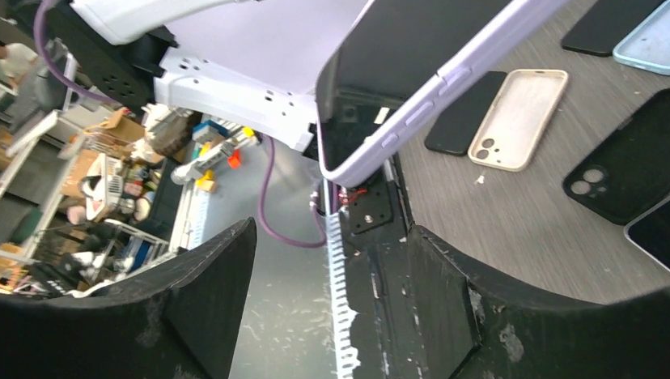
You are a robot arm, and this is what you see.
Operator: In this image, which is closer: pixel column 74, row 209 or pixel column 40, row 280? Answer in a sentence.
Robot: When pixel column 74, row 209 and pixel column 40, row 280 are compared by distance to the camera, the closer is pixel column 40, row 280.
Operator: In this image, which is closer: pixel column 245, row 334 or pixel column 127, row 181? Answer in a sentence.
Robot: When pixel column 245, row 334 and pixel column 127, row 181 are compared by distance to the camera, the closer is pixel column 245, row 334.
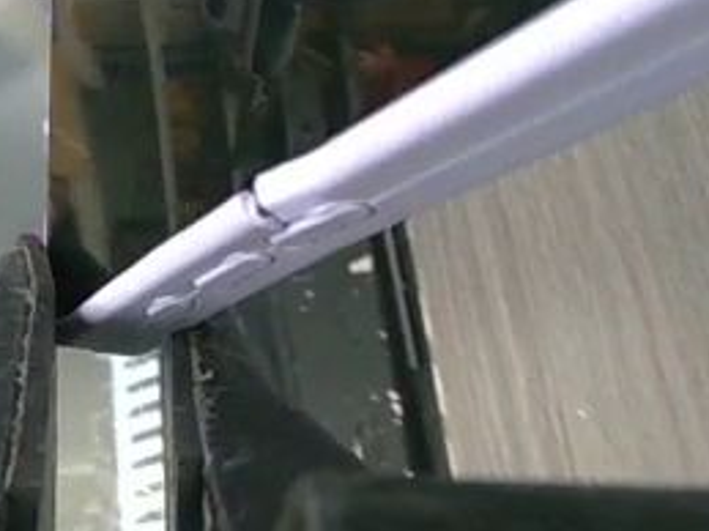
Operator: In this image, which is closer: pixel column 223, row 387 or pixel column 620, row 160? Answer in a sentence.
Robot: When pixel column 223, row 387 and pixel column 620, row 160 are compared by distance to the camera, the closer is pixel column 223, row 387.
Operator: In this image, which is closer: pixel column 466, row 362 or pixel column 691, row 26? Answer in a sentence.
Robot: When pixel column 466, row 362 and pixel column 691, row 26 are compared by distance to the camera, the closer is pixel column 691, row 26.
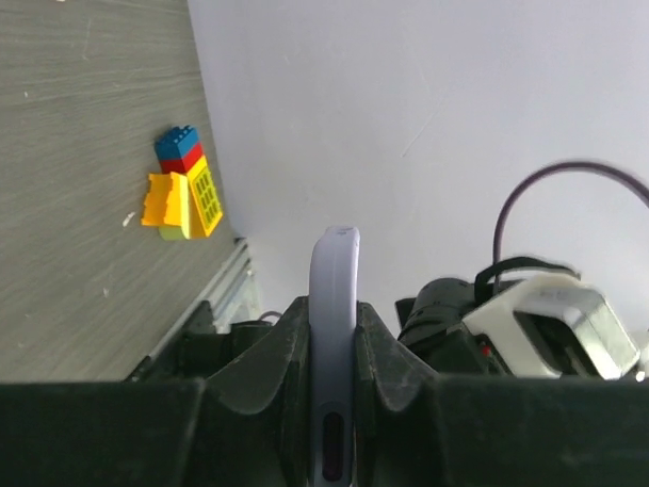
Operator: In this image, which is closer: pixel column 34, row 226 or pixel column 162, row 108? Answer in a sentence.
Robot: When pixel column 34, row 226 and pixel column 162, row 108 are compared by distance to the camera, the closer is pixel column 34, row 226.
